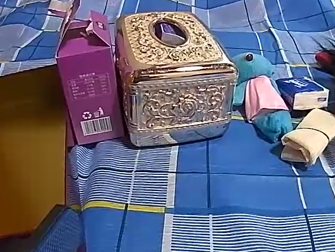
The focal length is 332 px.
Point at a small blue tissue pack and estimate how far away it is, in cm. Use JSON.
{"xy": [303, 93], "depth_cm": 42.8}
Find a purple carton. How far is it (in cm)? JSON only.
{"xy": [89, 89], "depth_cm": 33.8}
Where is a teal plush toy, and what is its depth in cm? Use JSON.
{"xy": [264, 94], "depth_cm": 42.6}
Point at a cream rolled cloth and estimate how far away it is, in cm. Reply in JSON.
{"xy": [310, 136], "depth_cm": 36.6}
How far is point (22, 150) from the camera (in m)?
0.362
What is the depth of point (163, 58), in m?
0.338
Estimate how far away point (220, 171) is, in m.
0.352
